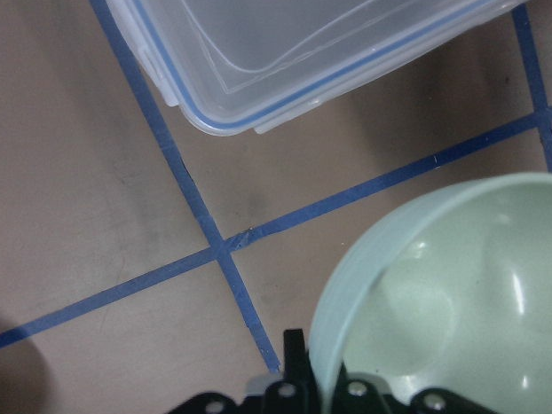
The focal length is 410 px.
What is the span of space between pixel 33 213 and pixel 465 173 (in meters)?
0.290

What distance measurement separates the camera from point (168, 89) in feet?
0.615

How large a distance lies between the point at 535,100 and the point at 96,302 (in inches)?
12.96

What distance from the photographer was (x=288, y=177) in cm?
27.6

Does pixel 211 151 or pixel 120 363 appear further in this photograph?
pixel 120 363

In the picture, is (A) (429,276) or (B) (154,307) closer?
(A) (429,276)

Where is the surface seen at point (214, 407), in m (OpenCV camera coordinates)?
(-0.016, 0.051, 0.104)

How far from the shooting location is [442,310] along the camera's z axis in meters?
0.175

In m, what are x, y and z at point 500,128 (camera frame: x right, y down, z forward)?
(0.151, -0.053, 0.277)

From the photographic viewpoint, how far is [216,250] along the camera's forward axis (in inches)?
11.22

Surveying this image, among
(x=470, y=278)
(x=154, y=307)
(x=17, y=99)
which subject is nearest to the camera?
(x=470, y=278)

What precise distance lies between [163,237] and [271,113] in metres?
0.133

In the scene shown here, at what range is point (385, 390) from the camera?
0.126 meters

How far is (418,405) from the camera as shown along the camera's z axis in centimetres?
10.4

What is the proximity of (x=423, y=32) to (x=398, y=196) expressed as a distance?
0.124 m

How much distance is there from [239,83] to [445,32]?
12.3cm

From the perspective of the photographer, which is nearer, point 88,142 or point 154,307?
point 88,142

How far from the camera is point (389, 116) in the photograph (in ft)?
0.885

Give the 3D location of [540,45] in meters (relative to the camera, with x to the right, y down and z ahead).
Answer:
(0.171, -0.105, 0.264)

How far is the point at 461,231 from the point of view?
161 mm

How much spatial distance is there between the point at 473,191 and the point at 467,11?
3.99 inches

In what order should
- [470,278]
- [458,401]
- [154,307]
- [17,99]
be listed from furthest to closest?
[154,307]
[17,99]
[470,278]
[458,401]

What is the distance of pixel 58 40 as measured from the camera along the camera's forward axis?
24.5 centimetres
